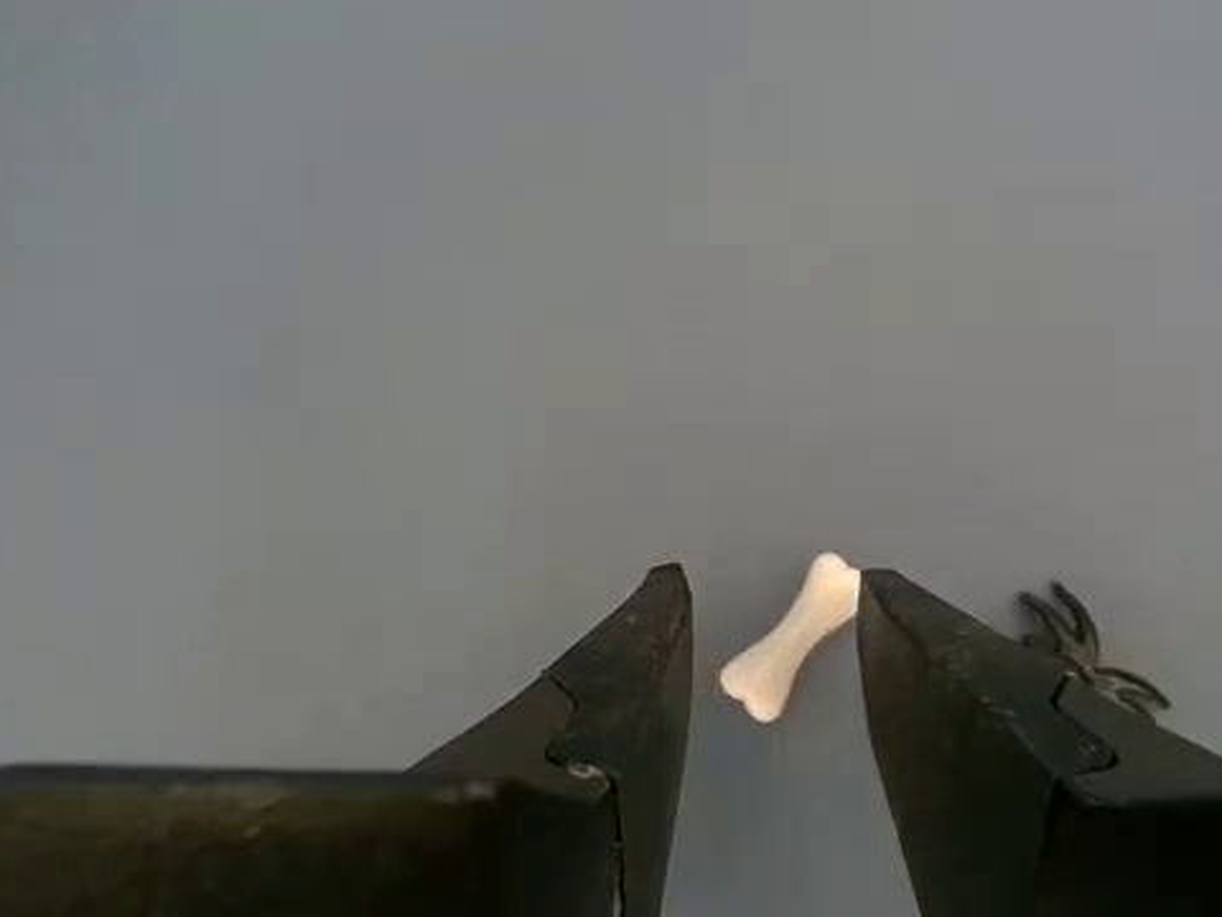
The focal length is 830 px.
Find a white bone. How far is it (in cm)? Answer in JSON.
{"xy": [759, 673], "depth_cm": 11.6}
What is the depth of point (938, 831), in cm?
7.8
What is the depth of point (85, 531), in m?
0.125
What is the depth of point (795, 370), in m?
0.128
